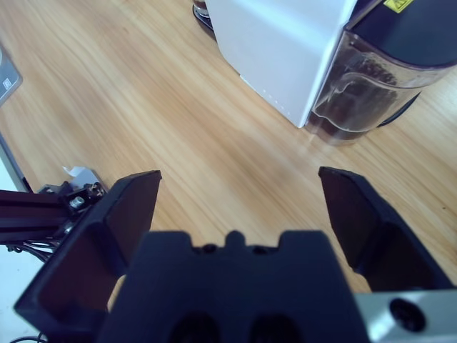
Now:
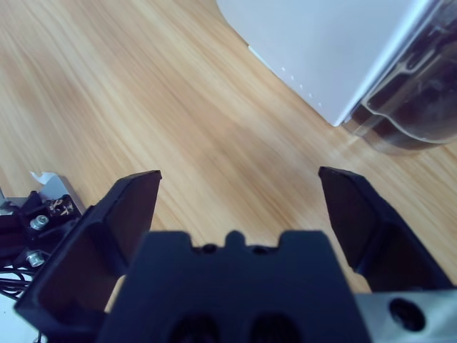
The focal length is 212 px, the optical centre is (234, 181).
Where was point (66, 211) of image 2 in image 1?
[100, 194]
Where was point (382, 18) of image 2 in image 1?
[311, 65]
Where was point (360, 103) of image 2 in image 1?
[311, 110]
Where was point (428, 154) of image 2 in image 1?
[359, 143]
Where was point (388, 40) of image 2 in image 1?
[316, 75]
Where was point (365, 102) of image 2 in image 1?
[314, 110]
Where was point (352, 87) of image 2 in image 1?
[304, 100]
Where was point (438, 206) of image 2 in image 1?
[368, 178]
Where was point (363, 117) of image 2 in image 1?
[314, 120]
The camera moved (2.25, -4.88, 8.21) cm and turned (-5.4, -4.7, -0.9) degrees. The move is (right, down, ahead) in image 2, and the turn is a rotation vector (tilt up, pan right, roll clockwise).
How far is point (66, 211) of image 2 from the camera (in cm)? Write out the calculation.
In image 1: (100, 194)
Lens distortion: small
Without the rotation = (100, 194) rotated by (5.4, 4.7, 0.9) degrees = (123, 172)
Parallax in x = 123 - 66 = 57 px
Pixels from centre = 123 - 234 = -111 px
Depth = (focal length · move right - pixels from centre · move ahead) / parallax = (212 · 2.25 - (-111) · 8.21) / 57 = (477 - (-911.31)) / 57 = 1388.31 / 57 = 24.4 cm
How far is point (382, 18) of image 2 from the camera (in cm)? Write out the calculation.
In image 1: (311, 65)
Lens distortion: too large to triangulate
Estimated depth ≈ 8.2 cm
